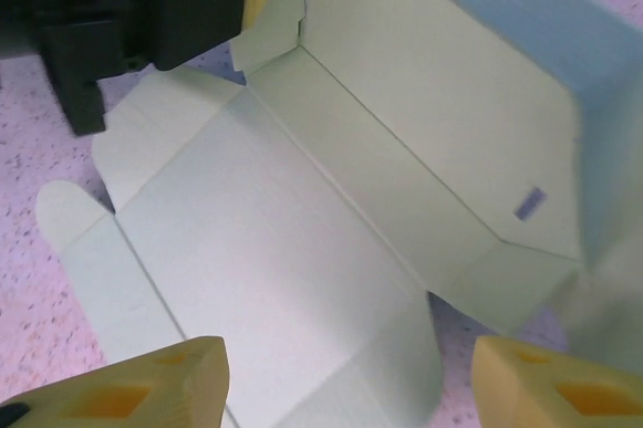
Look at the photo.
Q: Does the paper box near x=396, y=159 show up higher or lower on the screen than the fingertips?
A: higher
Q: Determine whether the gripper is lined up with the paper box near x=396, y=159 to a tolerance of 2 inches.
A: yes
